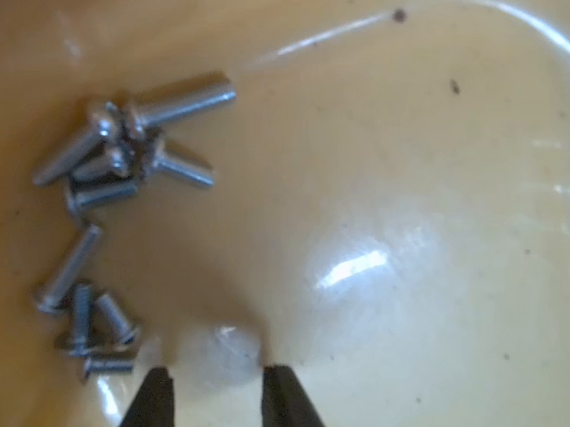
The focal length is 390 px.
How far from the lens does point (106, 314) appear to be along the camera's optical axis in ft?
0.311

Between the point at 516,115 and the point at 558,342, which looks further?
the point at 558,342

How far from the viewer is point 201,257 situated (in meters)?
0.097

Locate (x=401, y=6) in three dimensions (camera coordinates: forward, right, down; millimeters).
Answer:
(84, 24, -41)

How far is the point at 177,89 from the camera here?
0.272 feet

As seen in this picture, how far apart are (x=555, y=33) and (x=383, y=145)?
0.040 meters

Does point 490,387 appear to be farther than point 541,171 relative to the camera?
Yes

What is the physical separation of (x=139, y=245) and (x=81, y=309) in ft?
0.069

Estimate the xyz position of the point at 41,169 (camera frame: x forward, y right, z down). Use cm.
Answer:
(8.1, -5.6, -0.9)

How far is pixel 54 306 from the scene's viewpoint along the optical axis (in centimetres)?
9.3

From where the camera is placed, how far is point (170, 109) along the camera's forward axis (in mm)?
81

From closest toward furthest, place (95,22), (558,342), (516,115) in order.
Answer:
(95,22)
(516,115)
(558,342)

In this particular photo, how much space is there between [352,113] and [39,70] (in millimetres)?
71

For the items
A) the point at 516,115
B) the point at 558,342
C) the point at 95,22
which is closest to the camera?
the point at 95,22

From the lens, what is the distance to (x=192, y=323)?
0.103 metres

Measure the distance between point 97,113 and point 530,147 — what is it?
0.322 feet

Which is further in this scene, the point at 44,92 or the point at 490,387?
the point at 490,387

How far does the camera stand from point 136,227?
0.298 feet

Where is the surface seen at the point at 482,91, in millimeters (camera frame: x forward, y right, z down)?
(93, 42, -26)

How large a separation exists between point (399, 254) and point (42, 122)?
9.1 centimetres

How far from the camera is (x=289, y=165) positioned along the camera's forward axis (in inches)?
3.66

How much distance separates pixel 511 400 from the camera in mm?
126
